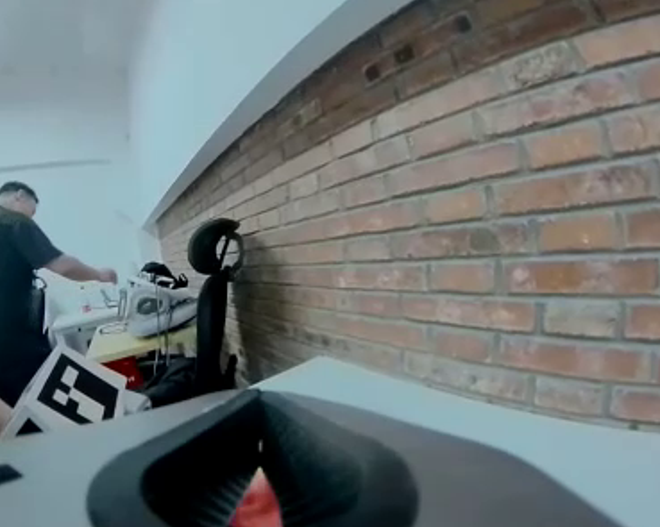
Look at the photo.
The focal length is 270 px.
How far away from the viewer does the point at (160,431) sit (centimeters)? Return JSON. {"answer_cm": 6.3}
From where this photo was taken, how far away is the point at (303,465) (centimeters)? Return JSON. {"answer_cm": 7.8}
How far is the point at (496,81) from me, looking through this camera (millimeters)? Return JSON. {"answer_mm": 344}
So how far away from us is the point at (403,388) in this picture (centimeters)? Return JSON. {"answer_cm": 51.7}
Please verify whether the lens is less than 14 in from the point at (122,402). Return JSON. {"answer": true}
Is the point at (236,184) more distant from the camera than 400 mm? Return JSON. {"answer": true}
